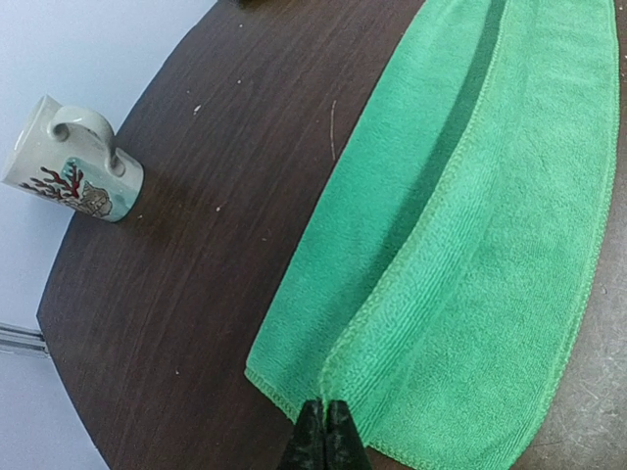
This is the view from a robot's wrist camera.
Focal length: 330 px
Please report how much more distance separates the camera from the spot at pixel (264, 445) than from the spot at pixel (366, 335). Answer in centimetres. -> 3.9
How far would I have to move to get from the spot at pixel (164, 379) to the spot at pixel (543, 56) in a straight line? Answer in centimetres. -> 37.1
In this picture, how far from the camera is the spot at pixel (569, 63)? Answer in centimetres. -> 16.2
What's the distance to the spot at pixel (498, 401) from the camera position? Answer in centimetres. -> 13.1
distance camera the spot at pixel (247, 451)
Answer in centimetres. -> 17.8
